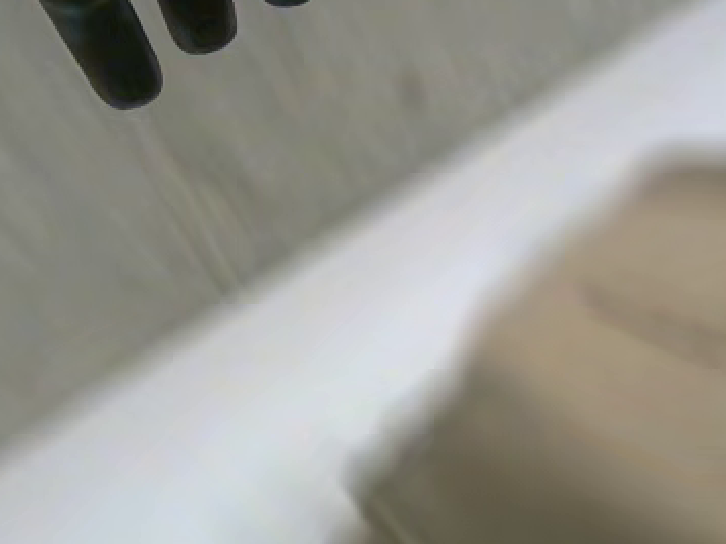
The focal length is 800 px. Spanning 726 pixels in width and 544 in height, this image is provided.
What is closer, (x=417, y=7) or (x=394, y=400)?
(x=394, y=400)

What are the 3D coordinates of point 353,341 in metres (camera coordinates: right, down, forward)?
(-0.005, 0.045, 0.516)

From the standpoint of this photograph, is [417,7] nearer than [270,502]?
No

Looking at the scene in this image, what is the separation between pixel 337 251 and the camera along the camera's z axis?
0.65 metres

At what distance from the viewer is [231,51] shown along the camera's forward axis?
2.007 ft

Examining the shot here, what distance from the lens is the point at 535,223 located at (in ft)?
1.83

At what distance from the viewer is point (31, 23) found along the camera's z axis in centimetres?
55.3

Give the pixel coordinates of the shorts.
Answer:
(700, 538)

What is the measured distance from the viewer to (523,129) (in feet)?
2.31

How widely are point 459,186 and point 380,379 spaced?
23.1cm

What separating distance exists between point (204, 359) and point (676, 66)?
47.9 cm

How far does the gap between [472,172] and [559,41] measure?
0.18m

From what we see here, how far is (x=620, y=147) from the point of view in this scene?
23.90 inches

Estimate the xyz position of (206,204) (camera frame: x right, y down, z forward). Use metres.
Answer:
(-0.117, -0.051, 0.621)

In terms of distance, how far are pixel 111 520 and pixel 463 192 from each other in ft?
1.15

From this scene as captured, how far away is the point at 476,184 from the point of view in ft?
2.10

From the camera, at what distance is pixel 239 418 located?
19.55 inches

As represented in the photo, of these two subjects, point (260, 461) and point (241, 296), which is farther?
point (241, 296)
